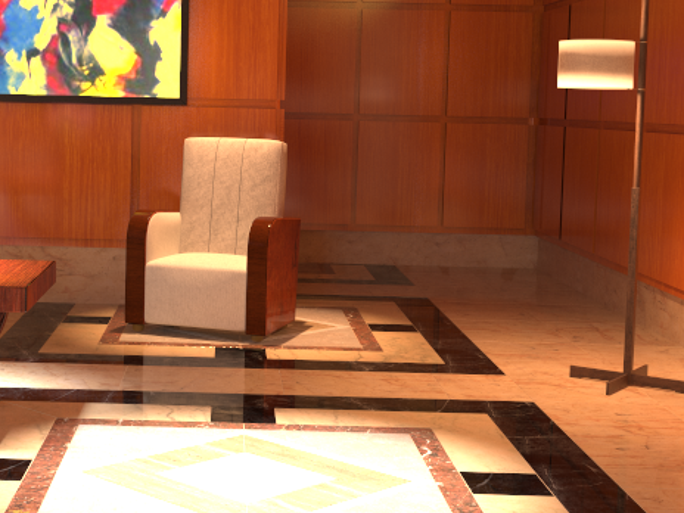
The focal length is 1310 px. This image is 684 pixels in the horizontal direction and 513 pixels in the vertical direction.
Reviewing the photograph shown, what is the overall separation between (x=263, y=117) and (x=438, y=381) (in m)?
2.23

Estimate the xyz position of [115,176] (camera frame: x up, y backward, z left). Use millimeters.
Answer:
(447, -7186, 1259)

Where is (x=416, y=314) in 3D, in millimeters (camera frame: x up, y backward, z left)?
(-321, -7361, -406)

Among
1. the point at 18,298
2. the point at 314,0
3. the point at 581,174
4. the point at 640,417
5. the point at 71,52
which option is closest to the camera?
the point at 18,298

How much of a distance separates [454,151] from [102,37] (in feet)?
10.9

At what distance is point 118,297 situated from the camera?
23.9ft

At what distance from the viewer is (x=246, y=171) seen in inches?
262

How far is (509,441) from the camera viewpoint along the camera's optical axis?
4.65 meters

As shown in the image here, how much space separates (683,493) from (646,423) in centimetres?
89

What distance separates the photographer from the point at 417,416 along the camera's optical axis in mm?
4945

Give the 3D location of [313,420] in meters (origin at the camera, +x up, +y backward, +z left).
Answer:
(-0.60, -4.80, 0.11)

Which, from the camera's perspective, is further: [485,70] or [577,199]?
[485,70]

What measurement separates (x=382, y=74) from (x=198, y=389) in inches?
184

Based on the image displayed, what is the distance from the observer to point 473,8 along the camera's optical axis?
9.45 metres

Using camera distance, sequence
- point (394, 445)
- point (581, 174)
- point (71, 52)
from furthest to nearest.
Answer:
point (581, 174)
point (71, 52)
point (394, 445)

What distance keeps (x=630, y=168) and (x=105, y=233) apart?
2922 millimetres

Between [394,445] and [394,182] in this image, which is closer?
[394,445]

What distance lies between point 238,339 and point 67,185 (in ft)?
5.03

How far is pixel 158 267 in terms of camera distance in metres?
6.37

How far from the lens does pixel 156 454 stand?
13.9 ft

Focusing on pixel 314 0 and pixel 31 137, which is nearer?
pixel 31 137

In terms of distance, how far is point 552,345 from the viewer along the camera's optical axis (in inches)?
258

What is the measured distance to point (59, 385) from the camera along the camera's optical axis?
518 cm
